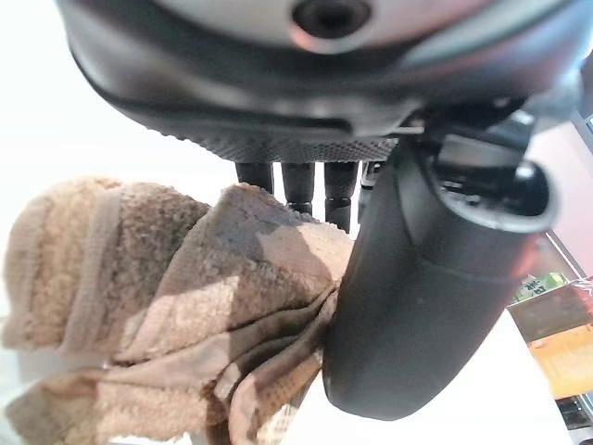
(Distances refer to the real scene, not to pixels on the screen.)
If I drew a straight line from the spot at pixel (415, 249) to the spot at pixel (246, 215), how long would it be?
0.055 meters

I need to know if the spot at pixel (185, 245) is closer than 0.12 meters to the camera. Yes or no?
yes

Now find how far the spot at pixel (156, 238) is from the spot at pixel (14, 227).
0.041 meters

Distance of the spot at pixel (185, 245) relative to the spot at pixel (461, 336)?
0.075 meters

Is the spot at pixel (156, 238) or the spot at pixel (415, 249) the nearer one?
the spot at pixel (415, 249)

